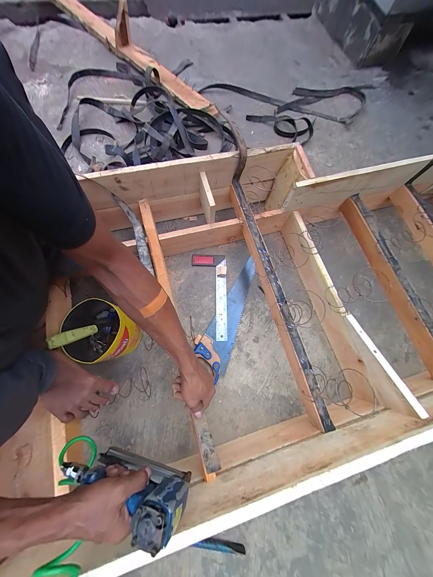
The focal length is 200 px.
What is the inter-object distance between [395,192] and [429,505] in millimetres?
989

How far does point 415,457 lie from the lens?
22.43 inches

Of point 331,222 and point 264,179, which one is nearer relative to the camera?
point 264,179

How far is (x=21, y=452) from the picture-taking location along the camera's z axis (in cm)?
50.5

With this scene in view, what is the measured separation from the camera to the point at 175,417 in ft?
1.86

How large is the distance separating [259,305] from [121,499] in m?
0.54

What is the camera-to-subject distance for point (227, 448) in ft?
1.71

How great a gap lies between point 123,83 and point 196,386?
1.31 meters

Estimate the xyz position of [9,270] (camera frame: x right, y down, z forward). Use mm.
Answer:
(-332, -29, 314)

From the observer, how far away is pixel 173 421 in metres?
0.56

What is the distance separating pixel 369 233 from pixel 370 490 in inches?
29.60

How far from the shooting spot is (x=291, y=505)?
0.52m

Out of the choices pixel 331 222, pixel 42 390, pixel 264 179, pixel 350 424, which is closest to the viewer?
pixel 42 390

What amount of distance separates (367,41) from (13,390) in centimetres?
231.6

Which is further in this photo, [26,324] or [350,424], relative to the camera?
[350,424]

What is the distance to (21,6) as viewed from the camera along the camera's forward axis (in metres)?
1.23

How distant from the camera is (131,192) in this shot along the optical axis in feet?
1.85

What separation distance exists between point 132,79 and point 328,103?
3.467 ft

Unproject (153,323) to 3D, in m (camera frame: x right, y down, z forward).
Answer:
(-0.107, 0.059, 0.332)

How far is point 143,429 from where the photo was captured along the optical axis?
21.94 inches

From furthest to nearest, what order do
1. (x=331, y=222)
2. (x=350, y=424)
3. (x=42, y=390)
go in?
(x=331, y=222) > (x=350, y=424) > (x=42, y=390)

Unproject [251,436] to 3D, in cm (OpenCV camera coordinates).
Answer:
(9.8, 41.0, 54.3)

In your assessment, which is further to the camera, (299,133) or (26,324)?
(299,133)
